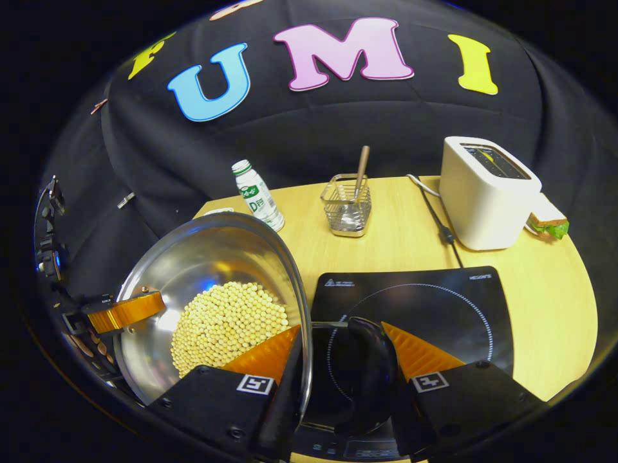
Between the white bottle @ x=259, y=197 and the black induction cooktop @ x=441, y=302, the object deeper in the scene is the white bottle.
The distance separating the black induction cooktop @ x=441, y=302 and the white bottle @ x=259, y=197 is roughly 0.40 m.
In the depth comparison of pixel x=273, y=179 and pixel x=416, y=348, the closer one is pixel x=416, y=348.
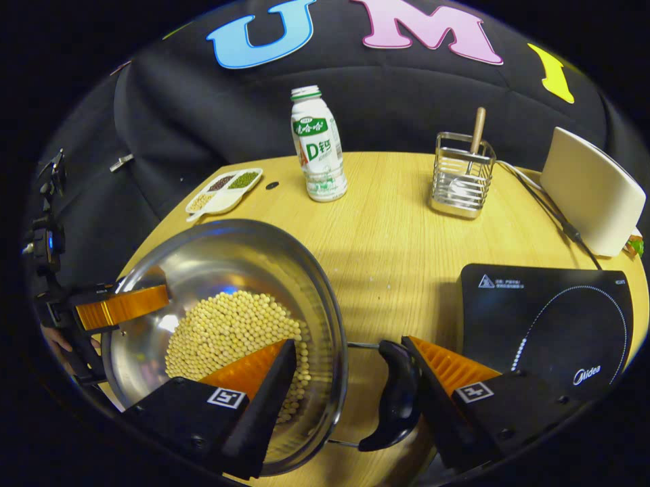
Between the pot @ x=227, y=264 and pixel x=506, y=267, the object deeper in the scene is the pot @ x=227, y=264.
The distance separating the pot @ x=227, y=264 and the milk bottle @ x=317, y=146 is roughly 0.20 m.
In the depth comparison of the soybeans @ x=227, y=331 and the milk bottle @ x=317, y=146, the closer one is the soybeans.
